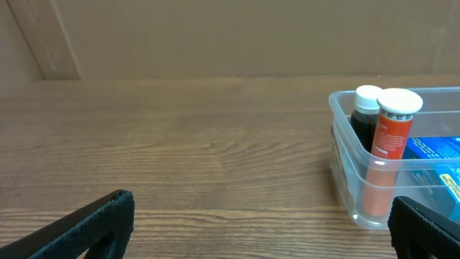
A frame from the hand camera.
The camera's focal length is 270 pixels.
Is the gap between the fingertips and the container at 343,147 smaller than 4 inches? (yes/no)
no
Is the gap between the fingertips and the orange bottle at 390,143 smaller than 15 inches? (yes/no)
yes
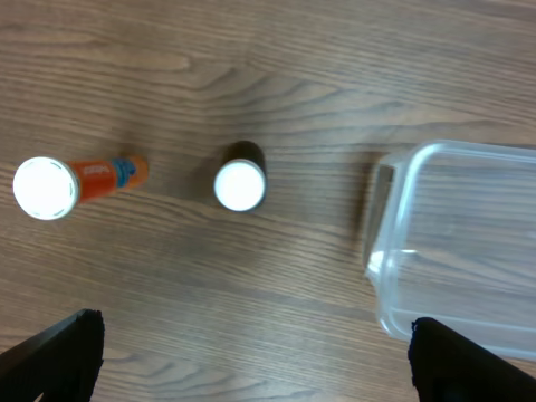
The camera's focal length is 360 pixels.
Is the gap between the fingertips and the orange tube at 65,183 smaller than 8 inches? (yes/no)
yes
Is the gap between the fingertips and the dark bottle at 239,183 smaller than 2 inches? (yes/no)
no
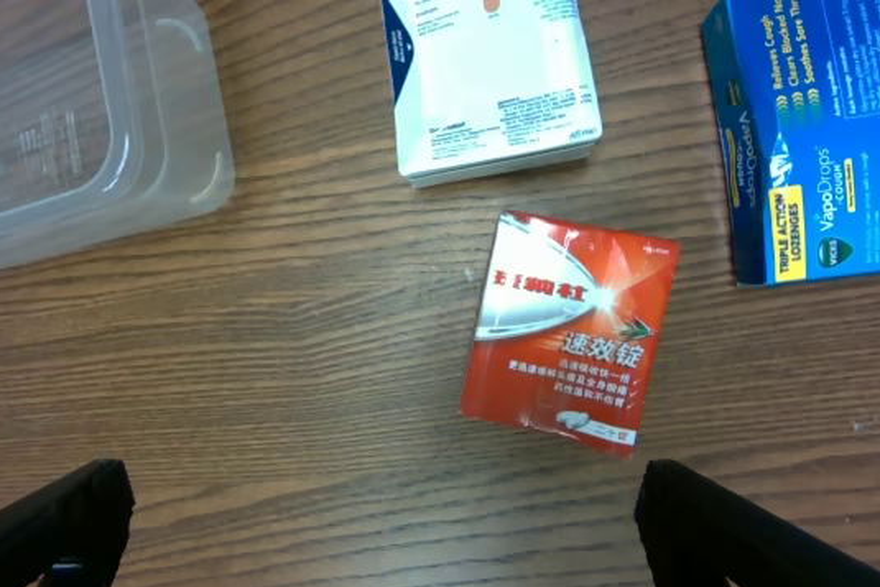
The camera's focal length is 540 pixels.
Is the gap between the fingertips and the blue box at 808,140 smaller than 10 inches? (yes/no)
yes
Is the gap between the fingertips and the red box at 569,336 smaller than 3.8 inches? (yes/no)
no
